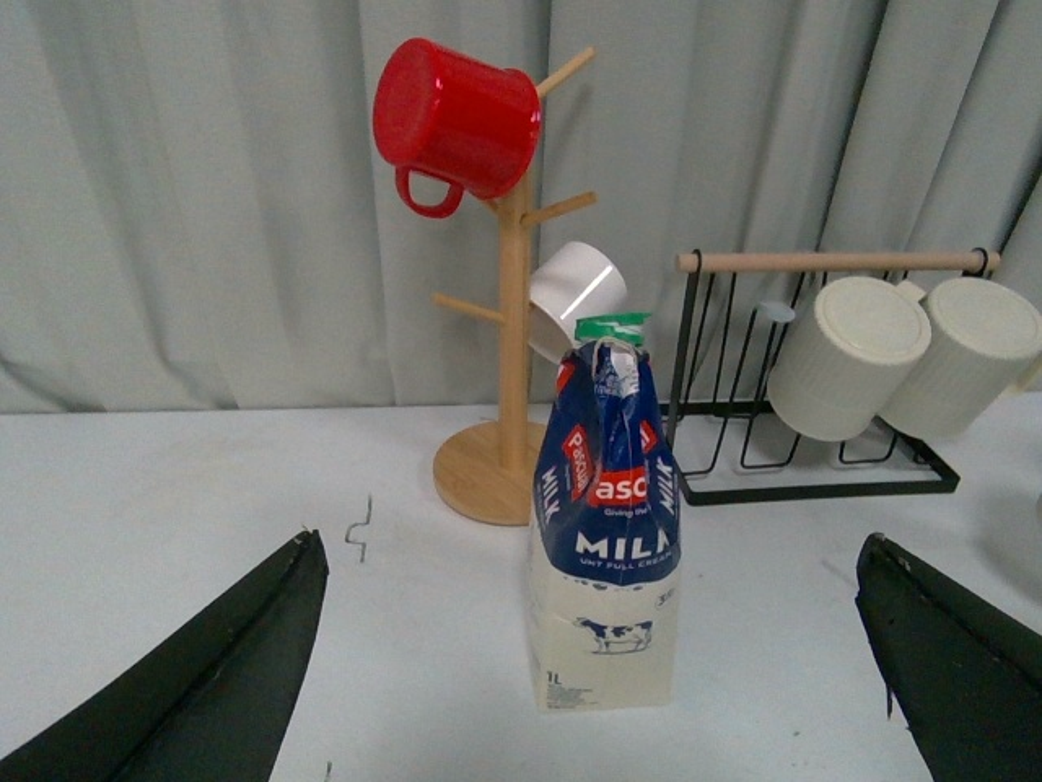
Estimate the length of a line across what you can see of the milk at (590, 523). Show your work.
Real span ≈ 7.4 cm
Edges: (529, 523), (679, 523)
Span in pixels = 679 − 529 = 150 px
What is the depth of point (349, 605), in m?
0.410
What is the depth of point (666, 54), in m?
0.433
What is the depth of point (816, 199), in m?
0.528
